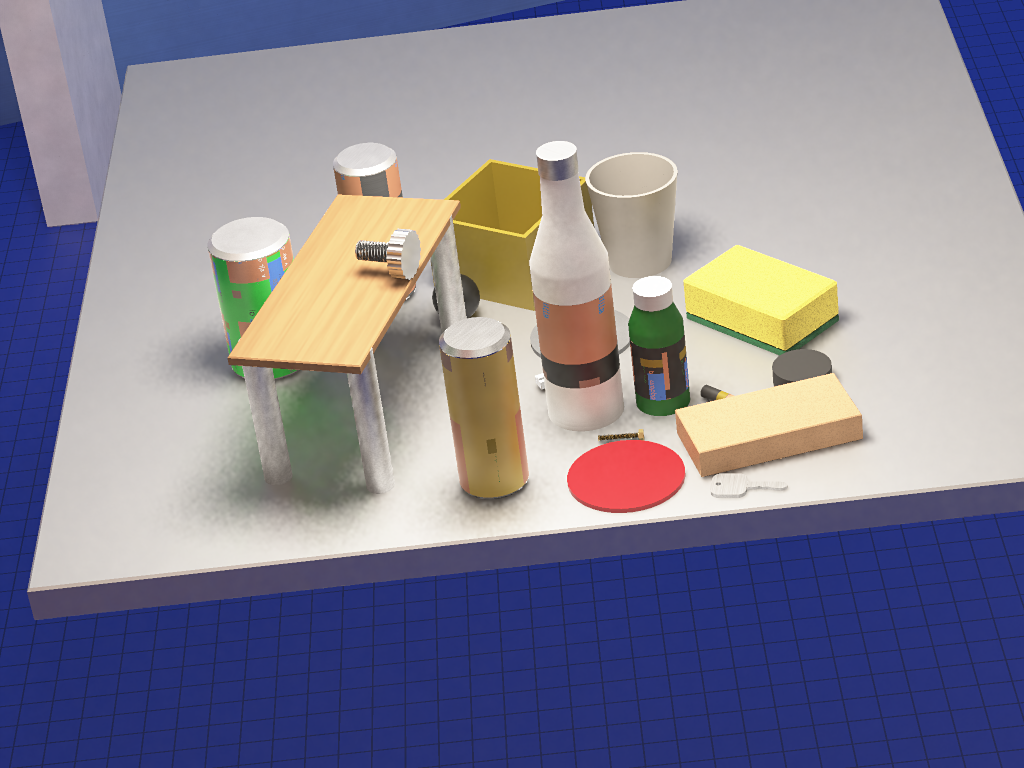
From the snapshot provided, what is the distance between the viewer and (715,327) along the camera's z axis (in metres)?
2.185

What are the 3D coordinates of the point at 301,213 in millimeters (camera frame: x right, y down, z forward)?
(-190, -154, 2429)

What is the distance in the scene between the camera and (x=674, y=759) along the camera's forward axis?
123.57 inches

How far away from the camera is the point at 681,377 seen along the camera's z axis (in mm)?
2081

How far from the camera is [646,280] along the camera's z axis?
81.14 inches

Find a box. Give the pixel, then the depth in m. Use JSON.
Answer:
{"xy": [768, 424], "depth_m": 2.026}

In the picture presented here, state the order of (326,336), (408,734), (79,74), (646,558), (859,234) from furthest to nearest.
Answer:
(79,74), (646,558), (408,734), (859,234), (326,336)

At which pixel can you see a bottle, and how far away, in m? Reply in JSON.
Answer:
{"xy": [573, 301], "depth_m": 2.023}

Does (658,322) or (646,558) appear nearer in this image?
(658,322)

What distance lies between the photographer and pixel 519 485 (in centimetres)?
202.3

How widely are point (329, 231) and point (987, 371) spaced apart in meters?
0.529

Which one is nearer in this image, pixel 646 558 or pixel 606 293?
pixel 606 293

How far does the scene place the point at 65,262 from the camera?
4.290m

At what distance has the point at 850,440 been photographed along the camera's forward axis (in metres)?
2.034

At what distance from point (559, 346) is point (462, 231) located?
0.228m

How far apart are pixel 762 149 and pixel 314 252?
510 mm

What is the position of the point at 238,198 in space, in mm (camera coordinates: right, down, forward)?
(-251, -170, 2466)

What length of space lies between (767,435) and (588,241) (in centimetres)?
19.8

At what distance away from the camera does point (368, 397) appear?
2000 millimetres
